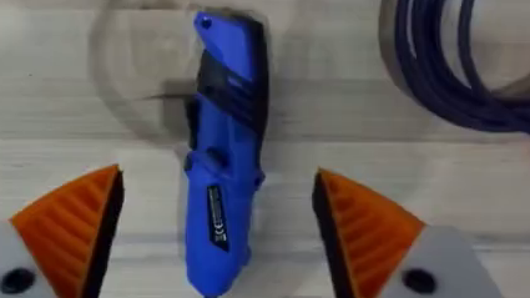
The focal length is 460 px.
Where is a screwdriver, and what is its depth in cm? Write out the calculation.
Location: (225, 196)
Opposite edges: (185, 158), (260, 163)
Apparent size = √((260 − 185)² + (163 − 158)²) = 75 px
Actual size ≈ 5.1 cm
Distance = focal length × actual size ÷ apparent size = 460 × 5.1 ÷ 75 = 31.3 cm
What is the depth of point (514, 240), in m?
0.365
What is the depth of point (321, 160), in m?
0.343
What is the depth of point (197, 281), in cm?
33.7
